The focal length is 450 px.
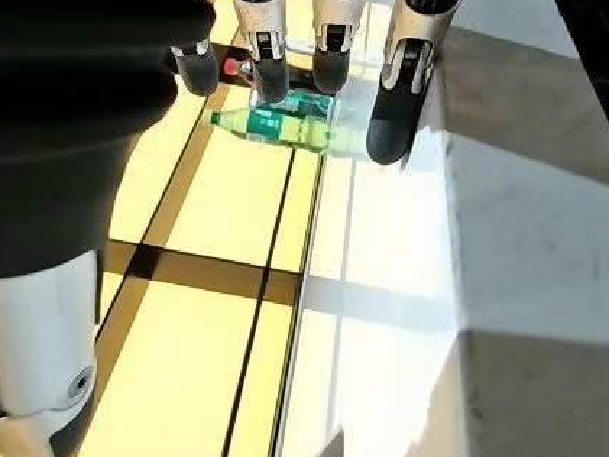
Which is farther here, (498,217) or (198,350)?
(198,350)

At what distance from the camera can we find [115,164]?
2.46 inches

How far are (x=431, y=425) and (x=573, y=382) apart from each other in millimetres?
22

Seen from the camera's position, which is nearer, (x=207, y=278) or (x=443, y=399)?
(x=443, y=399)

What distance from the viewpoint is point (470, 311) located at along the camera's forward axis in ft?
0.238

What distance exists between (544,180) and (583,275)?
2.0cm

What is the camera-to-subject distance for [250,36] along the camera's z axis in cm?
14.2

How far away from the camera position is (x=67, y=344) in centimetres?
7.3

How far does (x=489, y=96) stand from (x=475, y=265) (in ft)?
0.144

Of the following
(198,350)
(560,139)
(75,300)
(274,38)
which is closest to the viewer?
(75,300)

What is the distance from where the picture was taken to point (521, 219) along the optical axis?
83 millimetres

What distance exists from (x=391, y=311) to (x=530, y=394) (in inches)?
1.97

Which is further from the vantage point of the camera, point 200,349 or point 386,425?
point 200,349

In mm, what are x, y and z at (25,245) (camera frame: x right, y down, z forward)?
(-37, 2, 59)

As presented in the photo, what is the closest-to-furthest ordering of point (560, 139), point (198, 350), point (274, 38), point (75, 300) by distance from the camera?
point (75, 300), point (560, 139), point (274, 38), point (198, 350)

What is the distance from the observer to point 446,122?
0.097 meters

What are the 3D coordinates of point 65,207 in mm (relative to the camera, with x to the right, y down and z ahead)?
(-32, -3, 59)

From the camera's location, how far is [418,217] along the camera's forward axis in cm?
10.4

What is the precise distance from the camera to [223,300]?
761 mm

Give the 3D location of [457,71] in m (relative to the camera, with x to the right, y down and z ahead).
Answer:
(0.035, -0.036, 0.106)

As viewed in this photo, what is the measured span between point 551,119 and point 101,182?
9.0 cm

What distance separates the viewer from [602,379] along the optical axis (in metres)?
0.071

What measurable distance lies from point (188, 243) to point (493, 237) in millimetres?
774
